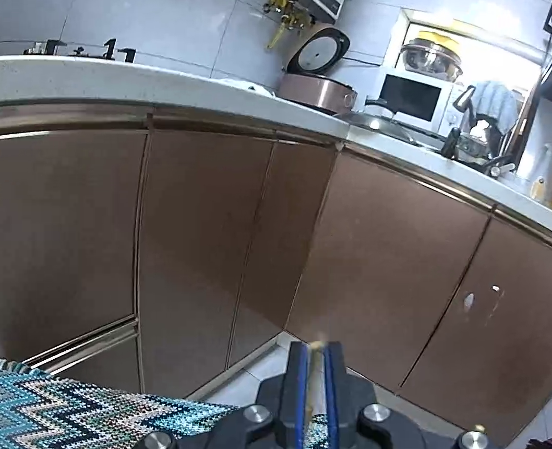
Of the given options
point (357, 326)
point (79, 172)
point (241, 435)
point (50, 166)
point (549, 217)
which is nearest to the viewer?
point (241, 435)

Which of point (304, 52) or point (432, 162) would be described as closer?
point (432, 162)

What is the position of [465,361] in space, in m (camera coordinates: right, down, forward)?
(0.530, 0.376, 0.724)

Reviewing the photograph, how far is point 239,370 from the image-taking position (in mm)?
909

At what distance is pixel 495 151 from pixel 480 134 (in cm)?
9.7

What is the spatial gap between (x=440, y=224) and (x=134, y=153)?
0.701 m

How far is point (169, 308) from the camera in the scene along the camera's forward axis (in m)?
0.556

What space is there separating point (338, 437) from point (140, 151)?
40.8 cm

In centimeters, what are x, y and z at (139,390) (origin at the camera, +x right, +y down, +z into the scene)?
(-28.6, 31.8, 54.0)

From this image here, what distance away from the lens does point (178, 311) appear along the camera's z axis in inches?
22.84

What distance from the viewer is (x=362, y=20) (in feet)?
4.202

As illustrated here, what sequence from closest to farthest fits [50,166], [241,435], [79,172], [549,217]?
[241,435]
[50,166]
[79,172]
[549,217]

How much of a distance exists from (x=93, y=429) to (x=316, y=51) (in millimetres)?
1436

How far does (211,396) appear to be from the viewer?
0.824 metres

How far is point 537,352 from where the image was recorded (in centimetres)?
59.9

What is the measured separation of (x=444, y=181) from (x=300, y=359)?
750mm

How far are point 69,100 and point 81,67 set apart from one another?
38 millimetres

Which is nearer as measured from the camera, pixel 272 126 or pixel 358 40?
pixel 272 126

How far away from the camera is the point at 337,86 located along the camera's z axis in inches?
46.01

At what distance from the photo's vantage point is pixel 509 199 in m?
0.625

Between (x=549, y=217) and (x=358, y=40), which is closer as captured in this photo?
(x=549, y=217)

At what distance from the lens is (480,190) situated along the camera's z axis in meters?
0.668

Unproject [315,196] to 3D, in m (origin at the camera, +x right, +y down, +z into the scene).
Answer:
(0.106, -0.078, 0.864)
